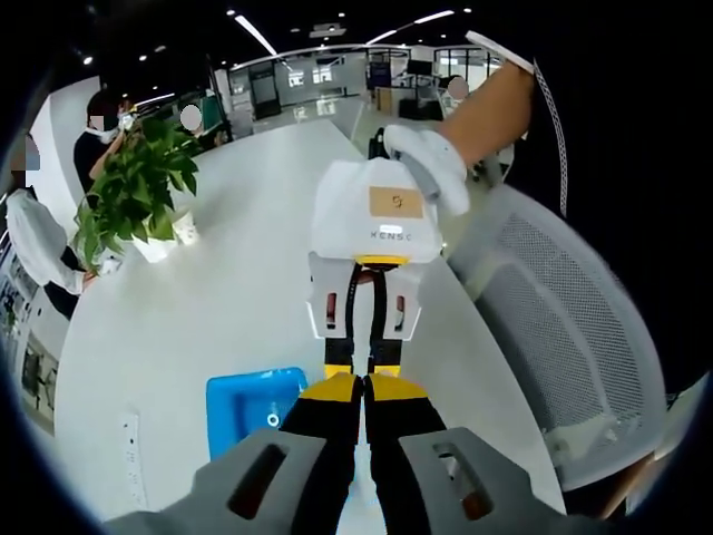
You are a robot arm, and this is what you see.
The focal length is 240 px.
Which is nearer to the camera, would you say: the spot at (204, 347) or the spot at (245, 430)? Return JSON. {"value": "spot at (245, 430)"}
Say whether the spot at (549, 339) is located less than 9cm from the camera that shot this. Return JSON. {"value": false}
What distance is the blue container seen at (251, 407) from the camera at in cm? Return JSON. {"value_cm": 22.8}
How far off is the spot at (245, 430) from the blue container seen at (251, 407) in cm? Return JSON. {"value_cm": 3.3}
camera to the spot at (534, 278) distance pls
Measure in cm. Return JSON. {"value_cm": 25.9}
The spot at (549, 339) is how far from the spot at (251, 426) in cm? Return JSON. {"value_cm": 38.9}
